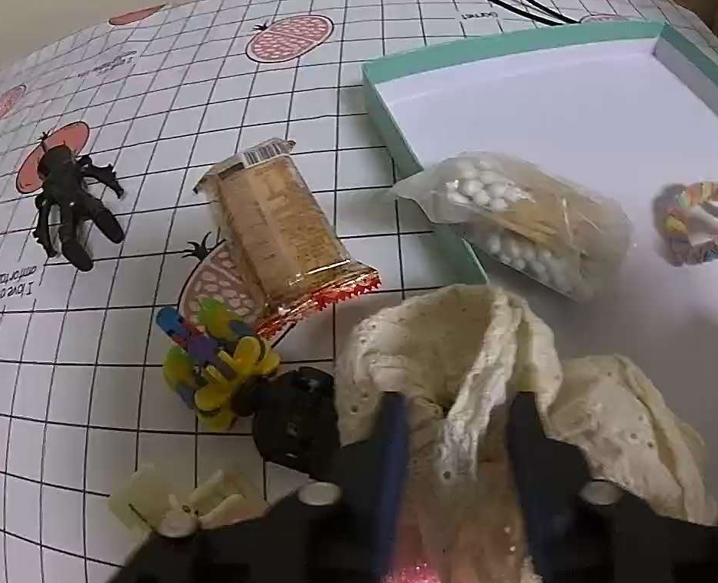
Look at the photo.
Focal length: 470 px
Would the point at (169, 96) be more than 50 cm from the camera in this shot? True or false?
false

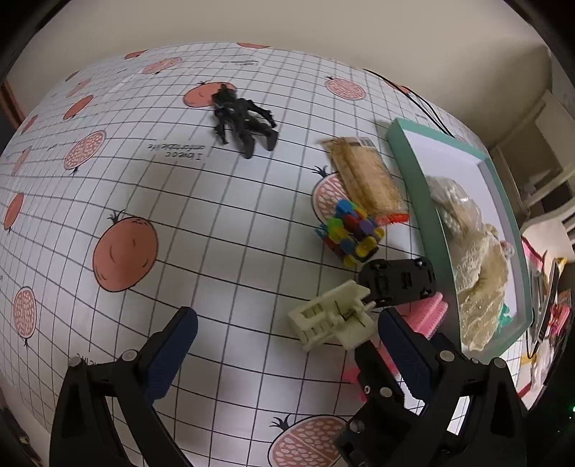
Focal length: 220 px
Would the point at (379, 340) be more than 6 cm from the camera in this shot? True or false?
true

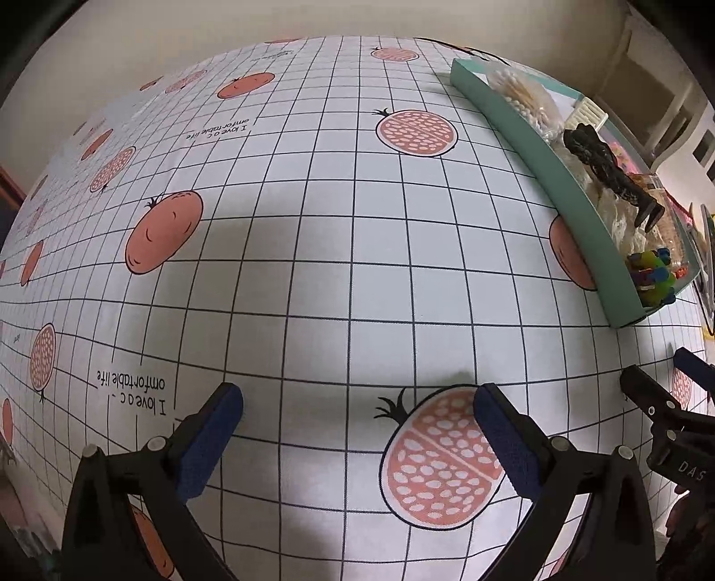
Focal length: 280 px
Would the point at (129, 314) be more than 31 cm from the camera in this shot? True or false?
false

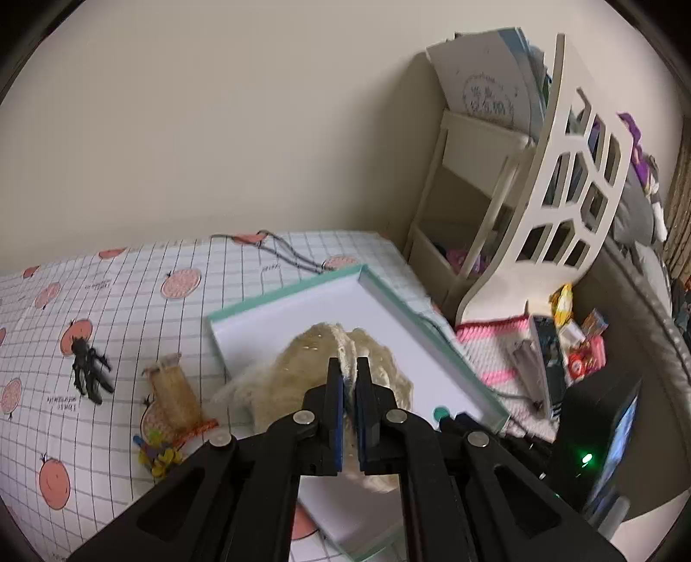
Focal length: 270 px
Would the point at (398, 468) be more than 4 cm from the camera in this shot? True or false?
true

